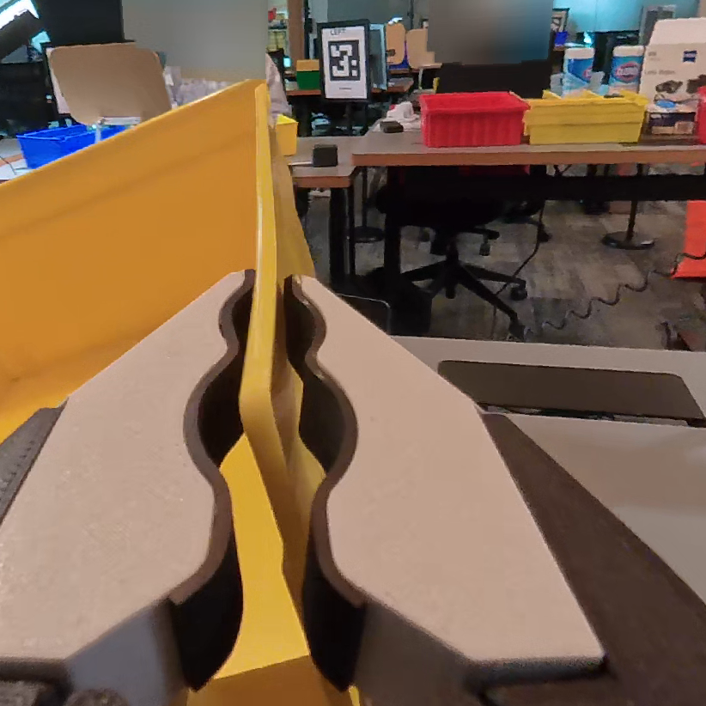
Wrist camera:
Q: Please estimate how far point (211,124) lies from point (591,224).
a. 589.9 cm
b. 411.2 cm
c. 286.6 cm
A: b
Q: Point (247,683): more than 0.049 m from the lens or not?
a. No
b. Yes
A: b
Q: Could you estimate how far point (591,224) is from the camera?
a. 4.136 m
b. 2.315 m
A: a
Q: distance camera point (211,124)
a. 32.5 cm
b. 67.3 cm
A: a
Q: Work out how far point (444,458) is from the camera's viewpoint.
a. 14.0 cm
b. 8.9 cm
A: b
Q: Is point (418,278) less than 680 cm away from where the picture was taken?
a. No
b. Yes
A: b
